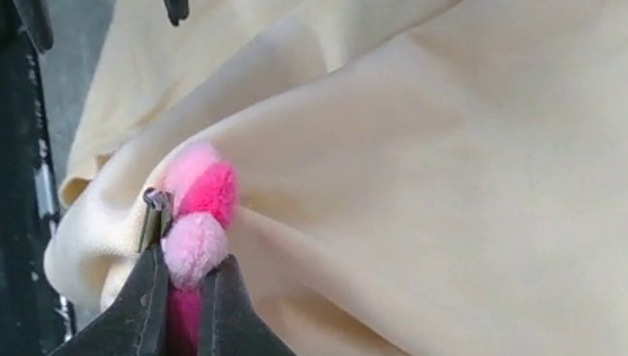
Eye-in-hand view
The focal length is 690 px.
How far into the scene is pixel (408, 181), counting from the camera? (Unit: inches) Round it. 10in
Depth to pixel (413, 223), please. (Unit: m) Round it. 0.25m
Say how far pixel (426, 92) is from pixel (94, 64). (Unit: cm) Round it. 21cm
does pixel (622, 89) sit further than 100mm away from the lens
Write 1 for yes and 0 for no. 1
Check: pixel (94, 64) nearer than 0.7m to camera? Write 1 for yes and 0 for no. 1
